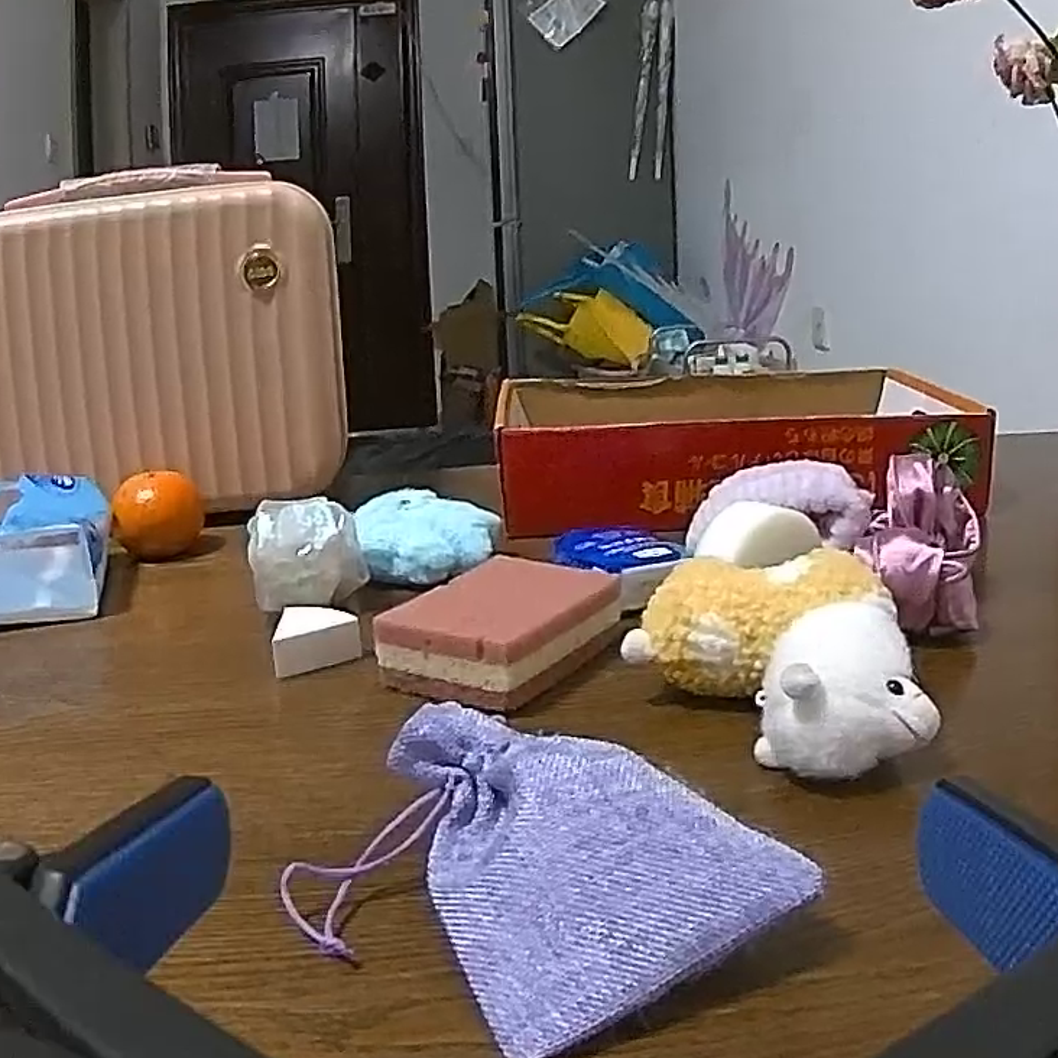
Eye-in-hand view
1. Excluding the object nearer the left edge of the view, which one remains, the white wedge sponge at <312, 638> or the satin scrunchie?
the satin scrunchie
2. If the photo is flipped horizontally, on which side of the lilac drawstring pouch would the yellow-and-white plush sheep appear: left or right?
left
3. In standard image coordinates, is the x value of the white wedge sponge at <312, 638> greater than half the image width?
no
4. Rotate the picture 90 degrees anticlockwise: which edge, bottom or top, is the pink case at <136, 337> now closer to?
bottom
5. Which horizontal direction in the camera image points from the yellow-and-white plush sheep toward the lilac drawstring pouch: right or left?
left
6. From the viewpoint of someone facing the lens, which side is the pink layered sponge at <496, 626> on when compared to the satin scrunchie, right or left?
right
